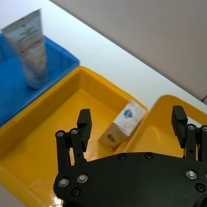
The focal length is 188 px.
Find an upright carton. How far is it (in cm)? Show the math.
Pixel: (122, 126)
Opposite edges: (114, 119), (131, 133)
Span in the image = sqrt((131 - 114)^2 + (133 - 119)^2) = 22 px
True span ≈ 3.5 cm
Depth = focal length * true span / span in the image = 188 * 3.5 / 22 = 29.9 cm
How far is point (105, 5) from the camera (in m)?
0.52
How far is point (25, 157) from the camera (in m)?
0.33
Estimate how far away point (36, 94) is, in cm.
33.6
